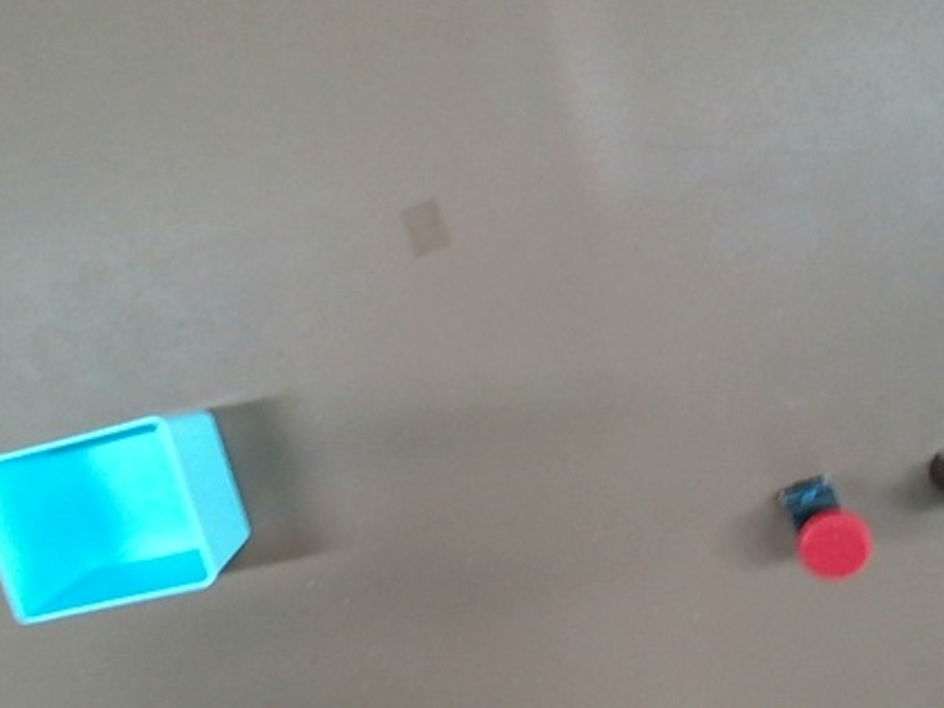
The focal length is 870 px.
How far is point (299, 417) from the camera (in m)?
0.57
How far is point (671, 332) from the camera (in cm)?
52.4
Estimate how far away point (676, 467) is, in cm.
54.3
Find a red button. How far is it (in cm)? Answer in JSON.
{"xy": [835, 541], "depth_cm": 46.3}
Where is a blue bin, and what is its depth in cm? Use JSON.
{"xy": [124, 514], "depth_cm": 60.7}
